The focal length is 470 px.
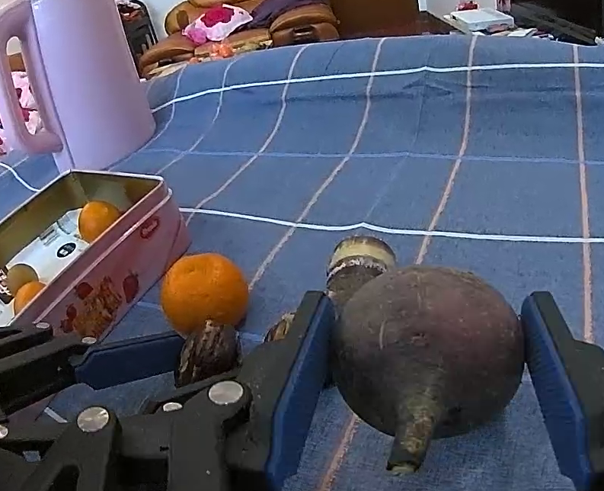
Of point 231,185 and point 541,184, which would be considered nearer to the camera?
point 541,184

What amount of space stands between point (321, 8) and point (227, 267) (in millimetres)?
3379

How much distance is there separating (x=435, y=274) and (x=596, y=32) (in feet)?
5.21

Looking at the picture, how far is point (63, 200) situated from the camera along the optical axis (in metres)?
0.37

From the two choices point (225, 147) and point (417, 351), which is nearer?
point (417, 351)

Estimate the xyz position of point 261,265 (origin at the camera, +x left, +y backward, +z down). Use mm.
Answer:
(24, -275, 12)

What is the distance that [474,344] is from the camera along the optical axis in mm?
96

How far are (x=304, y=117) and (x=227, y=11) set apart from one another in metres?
3.30

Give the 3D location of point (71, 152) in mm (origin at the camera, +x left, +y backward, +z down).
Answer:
(265, -475, -91)

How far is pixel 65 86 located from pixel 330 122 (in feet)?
0.96

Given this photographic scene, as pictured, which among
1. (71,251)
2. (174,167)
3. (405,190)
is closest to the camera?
(405,190)

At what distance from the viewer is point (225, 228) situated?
12.51 inches

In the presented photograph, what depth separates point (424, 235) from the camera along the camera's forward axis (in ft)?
0.84

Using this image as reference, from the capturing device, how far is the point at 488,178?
0.29 m

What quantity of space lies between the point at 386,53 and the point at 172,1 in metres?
4.18

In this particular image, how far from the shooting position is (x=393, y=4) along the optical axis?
388.1 cm

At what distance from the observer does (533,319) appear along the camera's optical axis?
0.10 meters

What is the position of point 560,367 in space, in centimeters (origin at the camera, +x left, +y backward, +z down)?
(-4.8, -7.9, 2.5)

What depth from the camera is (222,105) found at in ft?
1.57

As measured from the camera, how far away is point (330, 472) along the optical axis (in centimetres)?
16.2

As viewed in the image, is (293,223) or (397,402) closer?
(397,402)

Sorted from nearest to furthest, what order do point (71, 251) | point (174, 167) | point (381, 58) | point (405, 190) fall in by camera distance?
1. point (405, 190)
2. point (71, 251)
3. point (381, 58)
4. point (174, 167)

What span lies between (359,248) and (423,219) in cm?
7.2
